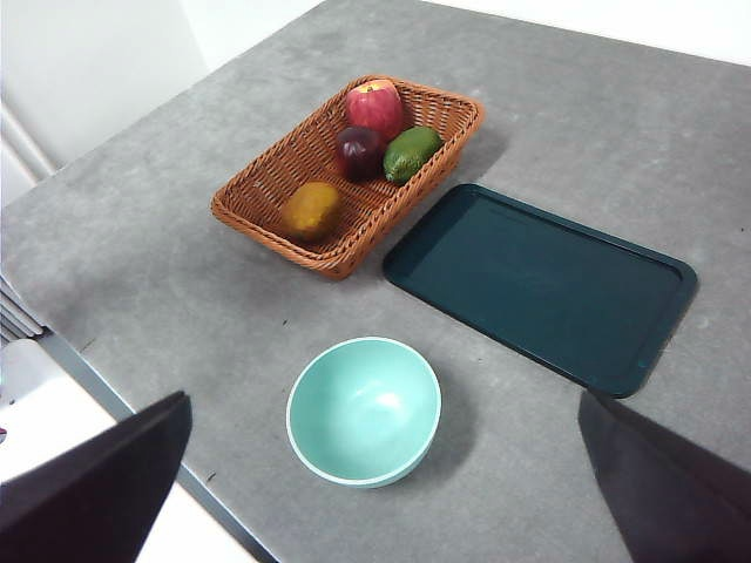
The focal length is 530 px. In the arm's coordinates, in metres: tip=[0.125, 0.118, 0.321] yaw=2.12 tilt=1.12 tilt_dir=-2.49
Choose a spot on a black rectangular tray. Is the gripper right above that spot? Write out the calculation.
Black rectangular tray: pixel (540, 282)
Where the gripper would land: below the picture
Offset right in the picture ≈ 0.094 m
Offset up in the picture ≈ 0.281 m
Picture right, in the arm's axes = (cos(yaw), sin(yaw)) = (cos(2.12), sin(2.12)) = (-0.522, 0.853)
Picture up, in the arm's axes = (-sin(yaw), cos(yaw)) = (-0.853, -0.522)
Move = offset right * picture right + offset up * picture up = 0.094 * (-0.522, 0.853) + 0.281 * (-0.853, -0.522) = (-0.289, -0.067) m
New position = tip + move = (0.125, 0.118) + (-0.289, -0.067) = (-0.164, 0.051) m
Length of the move = sqrt((-0.289)^2 + (-0.067)^2) = 0.297 m
Lined up (within 0.02 m)? 0.297 >= 0.02, so no
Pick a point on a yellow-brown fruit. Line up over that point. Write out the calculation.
Yellow-brown fruit: pixel (311, 210)
Where the gripper would land: below the picture
Offset right in the picture ≈ -0.124 m
Offset up in the picture ≈ 0.362 m
Picture right, in the arm's axes = (cos(yaw), sin(yaw)) = (cos(2.12), sin(2.12)) = (-0.522, 0.853)
Picture up, in the arm's axes = (-sin(yaw), cos(yaw)) = (-0.853, -0.522)
Move = offset right * picture right + offset up * picture up = -0.124 * (-0.522, 0.853) + 0.362 * (-0.853, -0.522) = (-0.244, -0.295) m
New position = tip + move = (0.125, 0.118) + (-0.244, -0.295) = (-0.119, -0.177) m
Length of the move = sqrt((-0.244)^2 + (-0.295)^2) = 0.383 m
Lined up before moving (within 0.02 m)? 0.383 >= 0.02, so no
